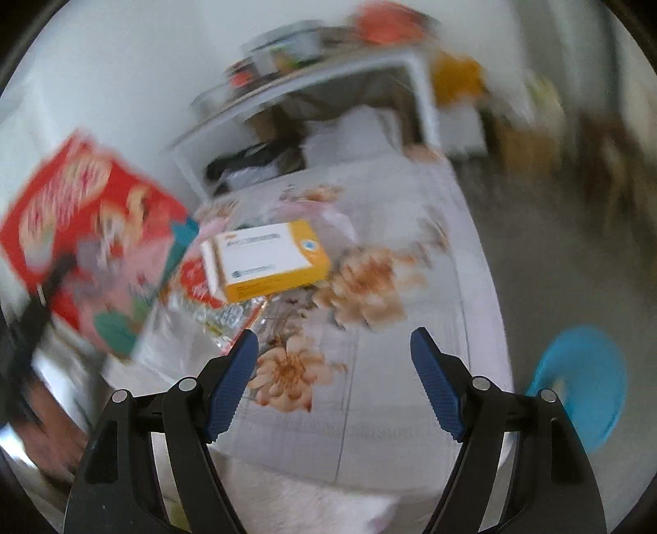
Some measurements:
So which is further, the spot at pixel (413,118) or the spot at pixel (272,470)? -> The spot at pixel (413,118)
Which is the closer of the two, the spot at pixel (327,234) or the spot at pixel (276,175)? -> The spot at pixel (327,234)
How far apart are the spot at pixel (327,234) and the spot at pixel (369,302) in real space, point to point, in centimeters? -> Around 14.7 cm
